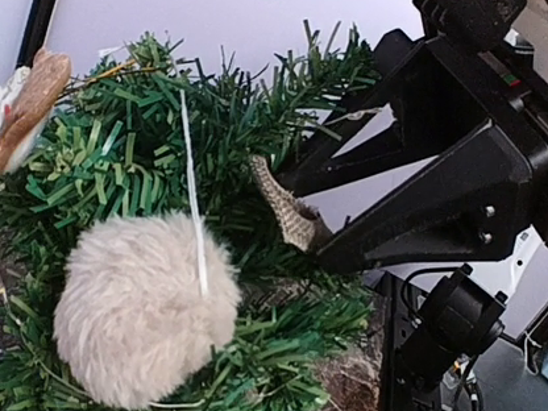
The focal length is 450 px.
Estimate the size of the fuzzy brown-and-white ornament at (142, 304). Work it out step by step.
Actual size ~ 4.6 cm
Endpoints: (84, 233), (195, 369)
Apparent size = sqrt((195 - 84)**2 + (369 - 233)**2) = 176 px
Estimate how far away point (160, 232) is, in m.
0.117
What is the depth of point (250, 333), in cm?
14.6
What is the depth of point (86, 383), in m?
0.103
